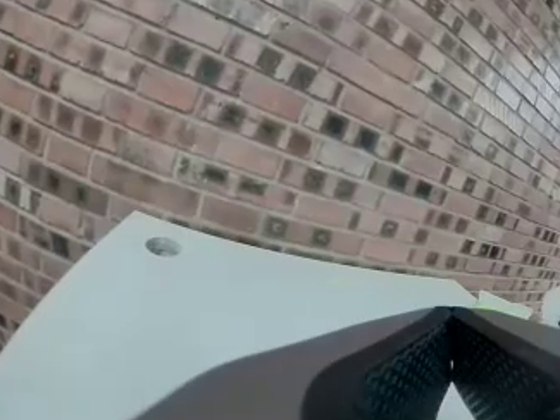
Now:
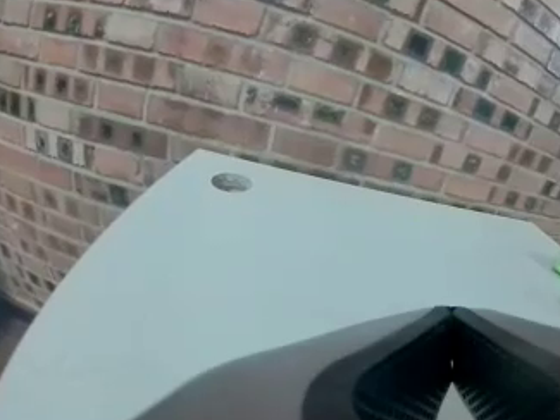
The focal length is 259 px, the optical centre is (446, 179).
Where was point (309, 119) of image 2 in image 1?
[234, 190]
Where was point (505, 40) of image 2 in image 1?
[416, 118]
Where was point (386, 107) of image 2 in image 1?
[305, 180]
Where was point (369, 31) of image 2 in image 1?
[291, 113]
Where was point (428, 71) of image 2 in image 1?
[344, 148]
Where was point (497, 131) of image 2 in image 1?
[412, 198]
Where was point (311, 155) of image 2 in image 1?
[235, 223]
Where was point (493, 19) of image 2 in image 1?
[404, 101]
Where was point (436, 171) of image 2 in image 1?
[355, 236]
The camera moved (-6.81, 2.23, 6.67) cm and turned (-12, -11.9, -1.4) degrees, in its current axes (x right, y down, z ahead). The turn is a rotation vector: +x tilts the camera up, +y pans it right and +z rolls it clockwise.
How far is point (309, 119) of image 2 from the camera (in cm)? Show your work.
Same point in image 1: (234, 190)
Lens distortion: too large to triangulate
Depth by eye ≈ 41.5 cm
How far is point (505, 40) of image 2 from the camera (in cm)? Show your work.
Same point in image 1: (416, 118)
Lens distortion: too large to triangulate
Depth by eye ≈ 49.9 cm
